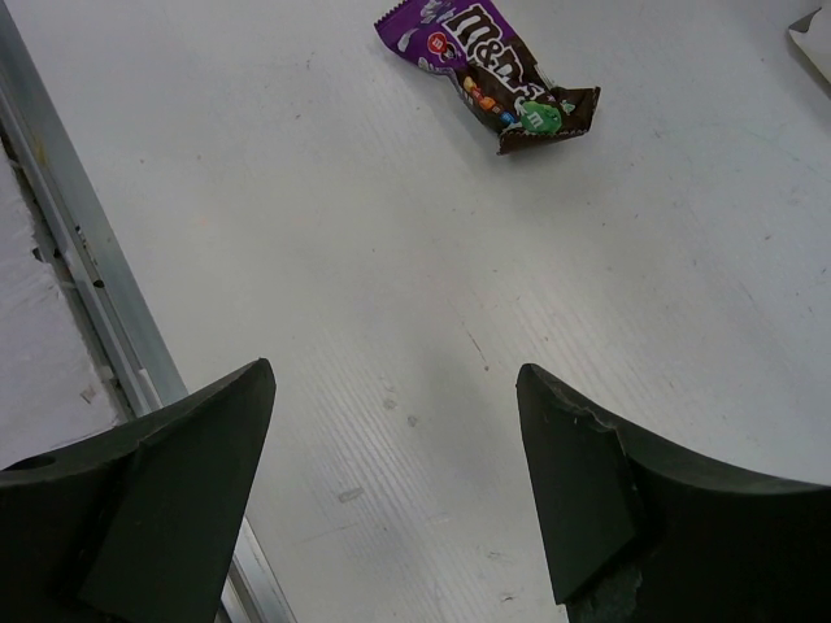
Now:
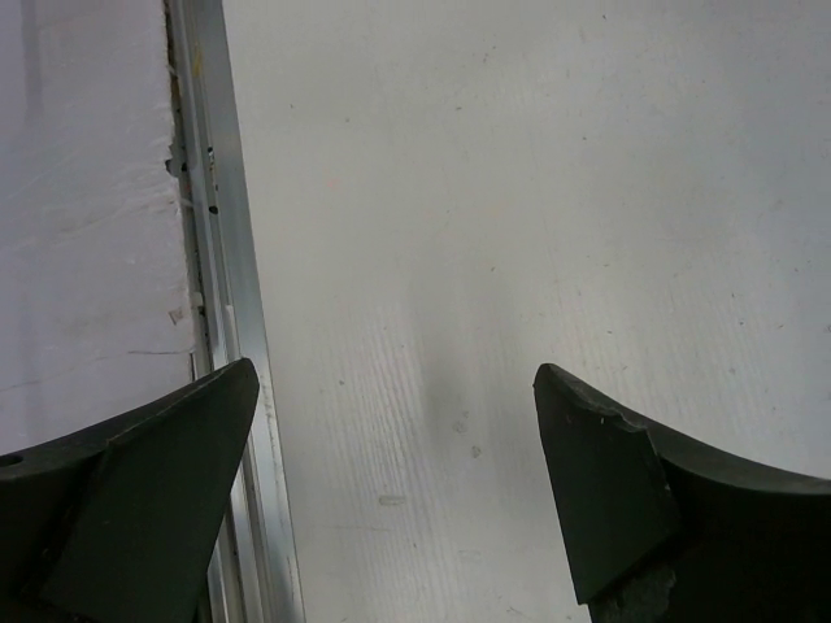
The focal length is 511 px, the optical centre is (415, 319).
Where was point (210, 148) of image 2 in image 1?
[78, 227]
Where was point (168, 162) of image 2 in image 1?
[35, 251]
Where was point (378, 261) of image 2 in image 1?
[267, 277]
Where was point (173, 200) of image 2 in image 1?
[51, 285]
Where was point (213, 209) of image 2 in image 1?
[98, 283]
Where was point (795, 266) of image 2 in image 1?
[629, 161]
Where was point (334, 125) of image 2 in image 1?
[187, 166]
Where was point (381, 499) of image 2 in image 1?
[340, 497]
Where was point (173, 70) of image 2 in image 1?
[15, 163]
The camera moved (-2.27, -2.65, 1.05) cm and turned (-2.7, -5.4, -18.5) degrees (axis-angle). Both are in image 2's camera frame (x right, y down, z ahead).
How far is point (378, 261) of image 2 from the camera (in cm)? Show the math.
Same point in image 1: (267, 277)
Lens distortion: small
Without the rotation = (267, 277) rotated by (2.7, 5.4, 18.5) degrees = (341, 218)
Disparity in y = 218 - 261 = -43 px
Pixels from centre = 218 - 319 = -101 px
Depth = (focal length · move down - pixels from centre · move ahead) / disparity = (511 · (-2.65) - (-101) · 1.05) / (-43) = (-1354.15 - (-106.05)) / (-43) = -1248.1 / (-43) = 29.0 cm
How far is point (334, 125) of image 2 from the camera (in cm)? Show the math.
Same point in image 1: (187, 166)
Lens distortion: small
Without the rotation = (187, 166) rotated by (2.7, 5.4, 18.5) degrees = (301, 89)
Disparity in y = 89 - 125 = -36 px
Pixels from centre = 89 - 319 = -230 px
Depth = (focal length · move down - pixels from centre · move ahead) / disparity = (511 · (-2.65) - (-230) · 1.05) / (-36) = (-1354.15 - (-241.5)) / (-36) = -1112.65 / (-36) = 30.9 cm
